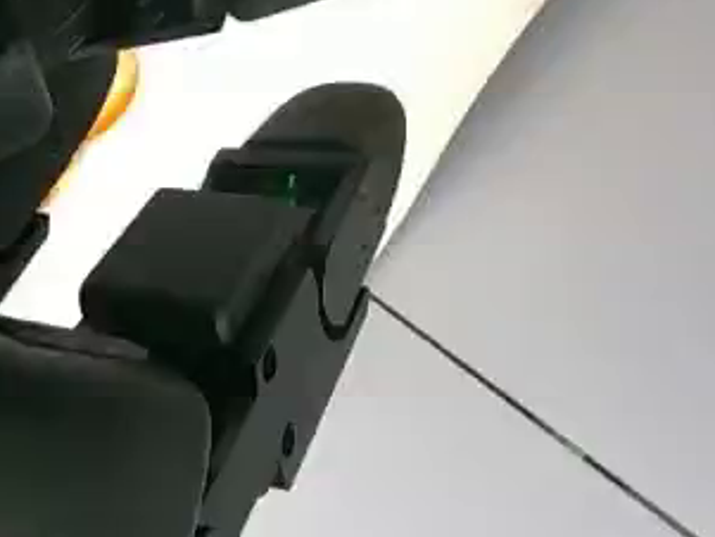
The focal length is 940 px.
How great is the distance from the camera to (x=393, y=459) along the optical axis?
60.7 cm

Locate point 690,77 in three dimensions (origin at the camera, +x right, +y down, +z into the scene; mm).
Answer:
(208, -123, 614)

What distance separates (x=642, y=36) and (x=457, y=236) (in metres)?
0.178

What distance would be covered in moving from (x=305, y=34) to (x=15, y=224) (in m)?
0.298

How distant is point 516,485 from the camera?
58.6 centimetres

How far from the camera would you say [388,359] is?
0.626 meters

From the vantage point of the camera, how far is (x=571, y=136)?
629mm

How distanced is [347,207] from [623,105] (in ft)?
1.749

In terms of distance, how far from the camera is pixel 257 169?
133 millimetres

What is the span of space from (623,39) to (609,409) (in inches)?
9.47

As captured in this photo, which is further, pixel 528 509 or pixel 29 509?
pixel 528 509

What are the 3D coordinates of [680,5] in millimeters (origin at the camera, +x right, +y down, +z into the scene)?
(208, -172, 626)

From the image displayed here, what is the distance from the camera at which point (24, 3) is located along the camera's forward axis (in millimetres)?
63

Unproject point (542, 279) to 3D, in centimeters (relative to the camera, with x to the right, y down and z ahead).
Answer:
(11.4, 0.5, 61.3)

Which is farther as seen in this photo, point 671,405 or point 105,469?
point 671,405

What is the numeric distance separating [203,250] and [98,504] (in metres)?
0.049

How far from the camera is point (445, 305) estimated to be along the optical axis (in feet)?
2.056

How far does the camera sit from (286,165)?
13.3cm

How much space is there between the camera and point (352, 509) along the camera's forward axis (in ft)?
1.988

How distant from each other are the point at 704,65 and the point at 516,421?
254 millimetres
